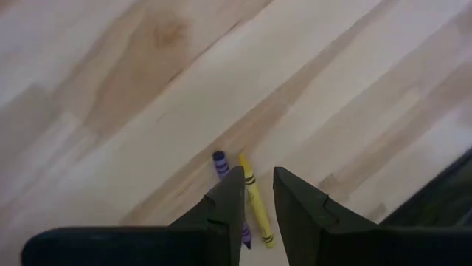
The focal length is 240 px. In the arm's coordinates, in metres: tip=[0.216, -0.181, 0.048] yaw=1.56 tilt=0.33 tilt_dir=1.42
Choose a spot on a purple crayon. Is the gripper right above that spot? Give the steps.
Purple crayon: pixel (222, 164)
Going straight down, the gripper lands at: (227, 134)
Offset right in the picture ≈ -0.006 m
Offset up in the picture ≈ -0.017 m
Picture right, in the arm's axes = (cos(yaw), sin(yaw)) = (cos(1.56), sin(1.56)) = (0.011, 1.000)
Picture up, in the arm's axes = (-sin(yaw), cos(yaw)) = (-1.000, 0.011)
Move = offset right × picture right + offset up × picture up = -0.006 × (0.011, 1.000) + (-0.017) × (-1.000, 0.011) = (0.017, -0.006) m
Goal = tip + move = (0.216, -0.181) + (0.017, -0.006) = (0.233, -0.187) m
Distance to move = √(0.017² + (-0.006)²) = 0.018 m
Lined up (within 0.02 m)? 0.018 < 0.02, so yes
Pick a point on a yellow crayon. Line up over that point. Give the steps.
Yellow crayon: pixel (254, 199)
Going straight down, the gripper lands at: (227, 134)
Offset right in the picture ≈ 0.018 m
Offset up in the picture ≈ -0.052 m
Picture right, in the arm's axes = (cos(yaw), sin(yaw)) = (cos(1.56), sin(1.56)) = (0.011, 1.000)
Picture up, in the arm's axes = (-sin(yaw), cos(yaw)) = (-1.000, 0.011)
Move = offset right × picture right + offset up × picture up = 0.018 × (0.011, 1.000) + (-0.052) × (-1.000, 0.011) = (0.052, 0.017) m
Goal = tip + move = (0.216, -0.181) + (0.052, 0.017) = (0.268, -0.164) m
Distance to move = √(0.052² + 0.017²) = 0.055 m
Already lined up (within 0.02 m)? 0.055 ≥ 0.02, so no
